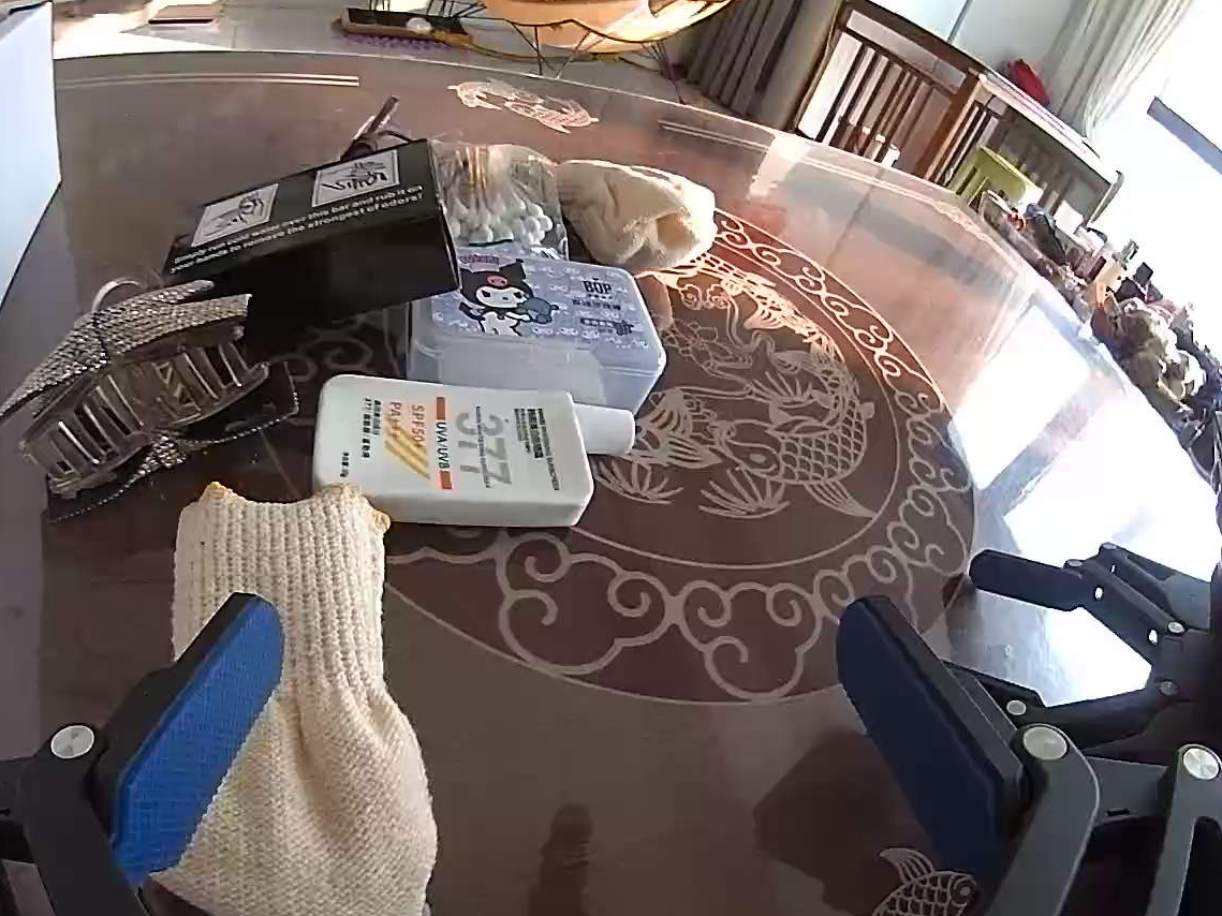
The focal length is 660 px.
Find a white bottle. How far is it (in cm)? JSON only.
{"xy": [454, 456], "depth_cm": 18.9}
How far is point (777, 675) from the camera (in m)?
0.19
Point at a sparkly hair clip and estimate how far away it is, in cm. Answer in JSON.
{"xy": [133, 381], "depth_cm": 15.0}
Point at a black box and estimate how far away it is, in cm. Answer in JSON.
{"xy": [321, 230], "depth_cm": 18.4}
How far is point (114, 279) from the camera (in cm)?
22.2
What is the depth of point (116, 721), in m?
0.07
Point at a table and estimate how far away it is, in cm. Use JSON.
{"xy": [678, 792], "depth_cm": 15.5}
